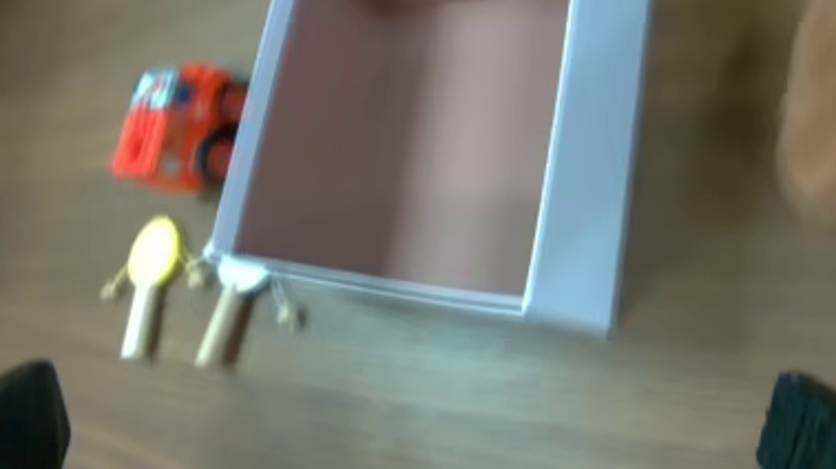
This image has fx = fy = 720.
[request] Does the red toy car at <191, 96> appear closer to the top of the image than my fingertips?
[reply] yes
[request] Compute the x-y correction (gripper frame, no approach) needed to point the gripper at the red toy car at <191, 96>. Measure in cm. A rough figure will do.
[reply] left 17 centimetres; down 11 centimetres
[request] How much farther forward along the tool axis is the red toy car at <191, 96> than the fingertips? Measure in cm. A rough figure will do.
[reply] about 40 centimetres
